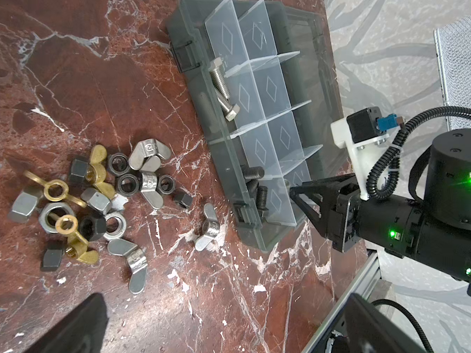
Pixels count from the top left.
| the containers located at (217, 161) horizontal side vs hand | left |
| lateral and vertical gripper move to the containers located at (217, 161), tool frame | left 1.2 centimeters, then down 3.7 centimeters |
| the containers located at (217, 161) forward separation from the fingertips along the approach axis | 21.9 centimeters |
